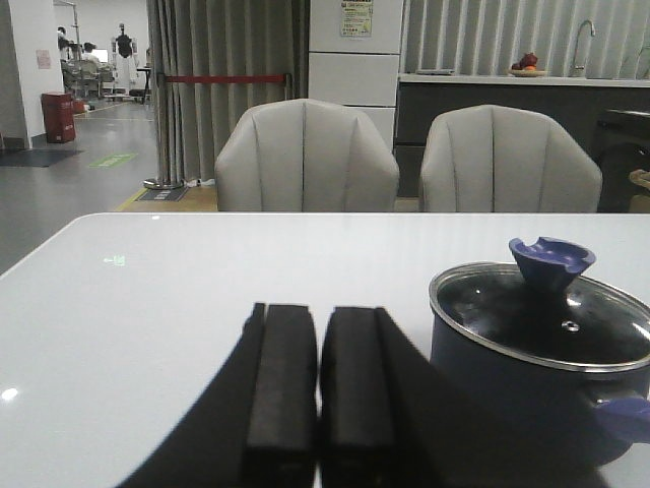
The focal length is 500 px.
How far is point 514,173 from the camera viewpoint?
4.514 ft

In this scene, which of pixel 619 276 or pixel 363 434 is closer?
pixel 363 434

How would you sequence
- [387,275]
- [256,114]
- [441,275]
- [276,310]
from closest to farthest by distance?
[276,310]
[441,275]
[387,275]
[256,114]

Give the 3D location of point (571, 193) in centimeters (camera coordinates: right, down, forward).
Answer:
(64.2, -7.3, 131.2)

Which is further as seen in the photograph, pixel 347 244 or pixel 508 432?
pixel 347 244

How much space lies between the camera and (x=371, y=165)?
131.1 cm

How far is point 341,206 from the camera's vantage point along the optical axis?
1371 millimetres

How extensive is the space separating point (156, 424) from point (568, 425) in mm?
294

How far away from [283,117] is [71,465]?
1.127 m

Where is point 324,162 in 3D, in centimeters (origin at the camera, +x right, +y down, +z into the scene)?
(-0.4, -16.3, 137.1)

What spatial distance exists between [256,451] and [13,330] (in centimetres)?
53.7

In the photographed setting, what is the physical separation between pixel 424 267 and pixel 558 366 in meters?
0.378

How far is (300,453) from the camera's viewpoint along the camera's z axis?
0.233 feet

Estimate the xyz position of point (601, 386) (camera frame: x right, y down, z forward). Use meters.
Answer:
(0.171, 0.102, 0.311)

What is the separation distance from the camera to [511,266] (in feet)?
1.483

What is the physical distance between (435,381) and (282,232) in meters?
0.745

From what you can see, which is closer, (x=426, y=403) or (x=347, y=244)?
(x=426, y=403)

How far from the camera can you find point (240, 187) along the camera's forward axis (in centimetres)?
128.4

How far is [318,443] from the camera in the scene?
0.244ft

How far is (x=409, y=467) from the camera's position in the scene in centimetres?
6.8

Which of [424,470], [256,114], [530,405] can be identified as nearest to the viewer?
[424,470]

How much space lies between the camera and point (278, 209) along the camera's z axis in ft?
4.514

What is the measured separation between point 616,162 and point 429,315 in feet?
6.181
